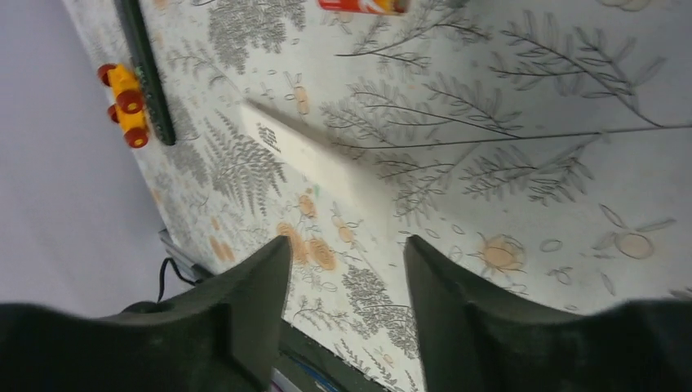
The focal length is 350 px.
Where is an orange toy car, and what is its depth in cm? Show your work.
Pixel: (126, 112)
Endpoints: (115, 65), (137, 148)
Span in the image = sqrt((137 - 115)^2 + (148 - 65)^2) = 86 px
True span ≈ 10.4 cm
Depth = focal length * true span / span in the image = 350 * 10.4 / 86 = 42.3 cm
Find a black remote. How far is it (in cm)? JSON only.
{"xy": [135, 28], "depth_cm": 32.6}
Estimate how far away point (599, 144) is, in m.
0.11
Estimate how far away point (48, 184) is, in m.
0.62
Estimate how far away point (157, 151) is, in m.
0.49
